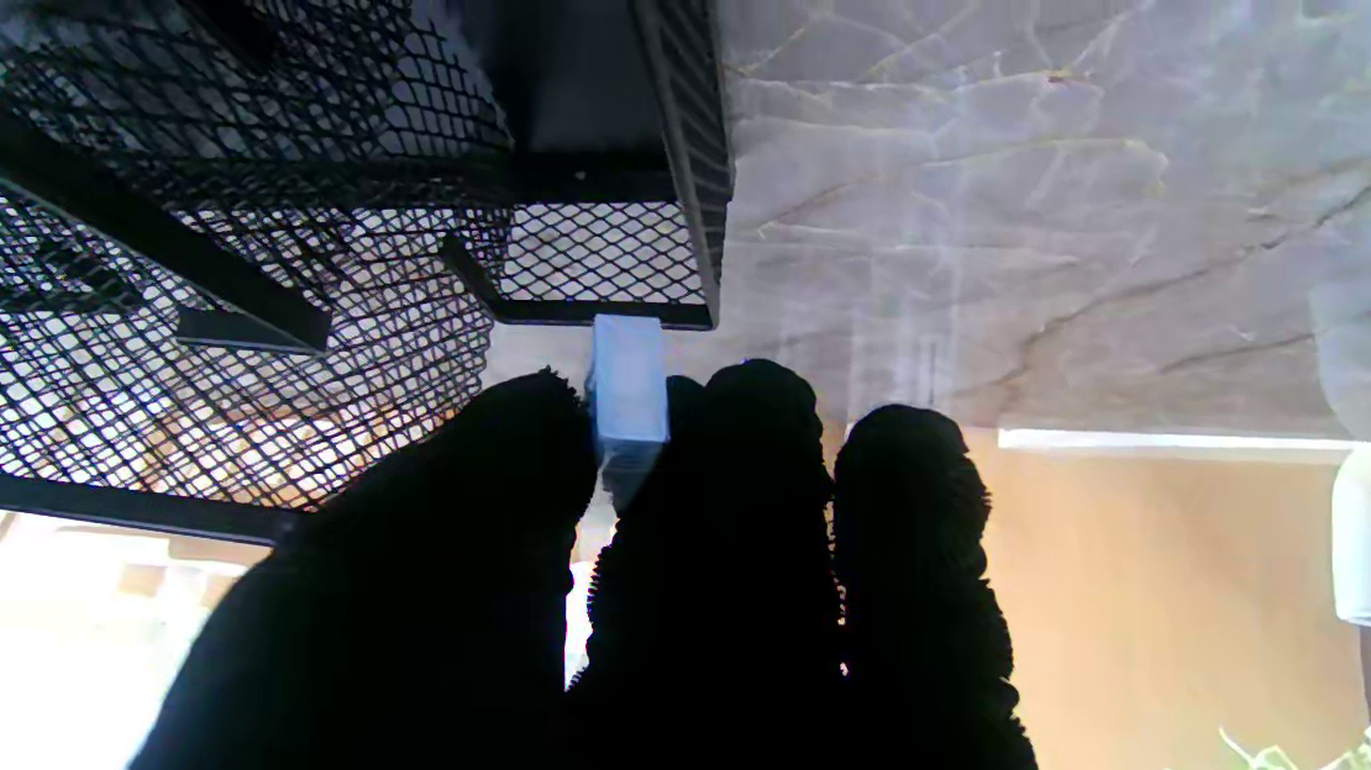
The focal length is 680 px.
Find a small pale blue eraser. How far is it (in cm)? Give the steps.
Location: (629, 378)
Edges: (593, 415), (667, 410)
Size in the image = sqrt((667 - 593)^2 + (415 - 410)^2) = 74 px
Physical size: about 1.0 cm
Distance from the camera = focal length * physical size / size in the image = 680 * 1.0 / 74 = 9.2 cm
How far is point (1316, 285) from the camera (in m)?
0.173
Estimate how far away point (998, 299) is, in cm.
20.4
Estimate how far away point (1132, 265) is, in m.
0.177
